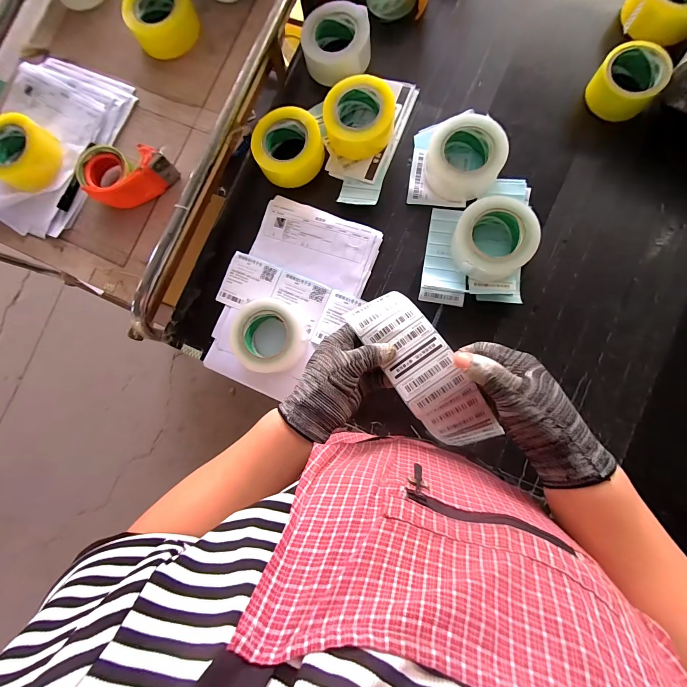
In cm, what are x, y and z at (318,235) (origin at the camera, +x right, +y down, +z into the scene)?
(-4.4, -19.4, 57.2)

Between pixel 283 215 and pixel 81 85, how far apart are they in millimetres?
458

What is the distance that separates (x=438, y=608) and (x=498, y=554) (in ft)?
0.20

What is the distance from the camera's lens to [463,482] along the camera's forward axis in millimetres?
296

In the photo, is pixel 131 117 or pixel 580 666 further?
pixel 131 117

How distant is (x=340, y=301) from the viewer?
55.8 cm

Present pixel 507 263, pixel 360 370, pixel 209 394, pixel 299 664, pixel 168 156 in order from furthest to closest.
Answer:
pixel 209 394 > pixel 168 156 > pixel 507 263 > pixel 360 370 > pixel 299 664

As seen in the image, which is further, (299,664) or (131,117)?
(131,117)

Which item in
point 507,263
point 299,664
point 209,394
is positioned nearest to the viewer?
point 299,664

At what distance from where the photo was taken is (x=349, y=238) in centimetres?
56.3

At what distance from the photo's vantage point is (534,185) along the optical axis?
55.0 cm

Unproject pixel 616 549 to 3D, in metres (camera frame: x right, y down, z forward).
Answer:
(0.211, 0.159, 0.247)

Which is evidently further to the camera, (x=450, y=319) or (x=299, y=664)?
(x=450, y=319)

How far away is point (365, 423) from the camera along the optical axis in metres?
0.54

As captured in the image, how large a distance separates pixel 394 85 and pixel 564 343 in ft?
1.80

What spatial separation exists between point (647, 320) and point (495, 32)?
1.871ft

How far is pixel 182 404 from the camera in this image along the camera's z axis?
4.678 feet

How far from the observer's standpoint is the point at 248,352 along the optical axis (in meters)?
0.54

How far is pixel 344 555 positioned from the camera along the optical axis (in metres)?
0.20

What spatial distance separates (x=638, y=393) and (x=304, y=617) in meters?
0.58

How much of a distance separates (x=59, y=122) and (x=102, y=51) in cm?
17.2

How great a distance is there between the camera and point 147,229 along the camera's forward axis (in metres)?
0.58

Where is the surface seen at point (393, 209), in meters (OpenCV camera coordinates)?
(0.089, -0.239, 0.568)
